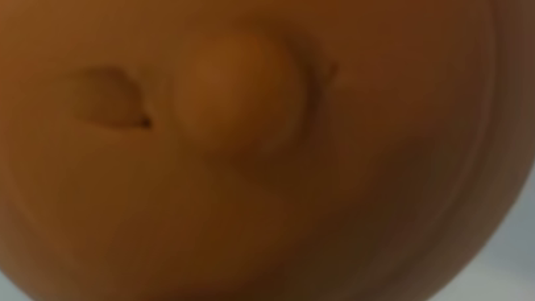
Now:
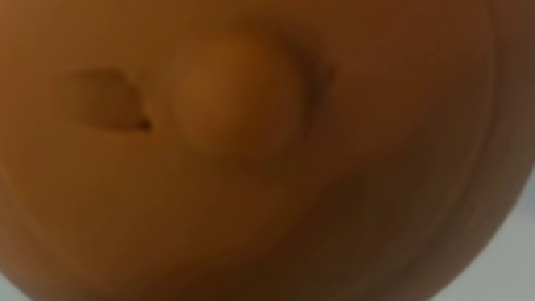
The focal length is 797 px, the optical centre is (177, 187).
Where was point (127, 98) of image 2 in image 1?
moved
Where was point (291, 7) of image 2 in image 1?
out of view
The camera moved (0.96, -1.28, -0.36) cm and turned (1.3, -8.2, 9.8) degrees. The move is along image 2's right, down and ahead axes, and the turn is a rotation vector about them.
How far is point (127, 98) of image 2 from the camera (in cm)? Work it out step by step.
Same point in image 1: it moved, so can't triangulate
Depth by eye ≈ 9.1 cm
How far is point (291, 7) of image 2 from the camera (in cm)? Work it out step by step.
Same point in image 1: out of view, so can't triangulate
Depth by eye ≈ 8.8 cm
